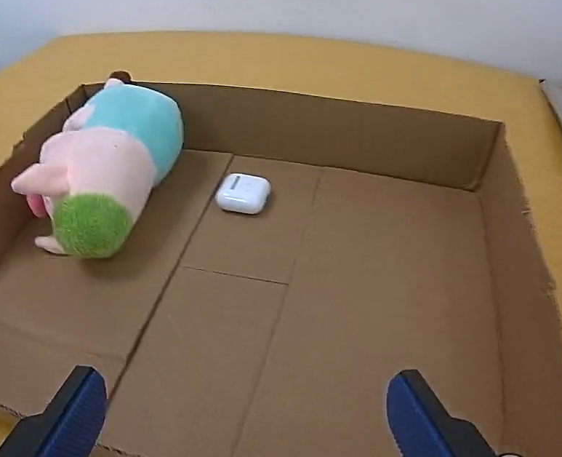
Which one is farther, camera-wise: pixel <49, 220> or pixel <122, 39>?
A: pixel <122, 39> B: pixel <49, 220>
A
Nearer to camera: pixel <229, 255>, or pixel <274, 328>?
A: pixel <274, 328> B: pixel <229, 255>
A
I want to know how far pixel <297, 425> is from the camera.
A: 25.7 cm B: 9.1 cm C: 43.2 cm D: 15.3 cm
A
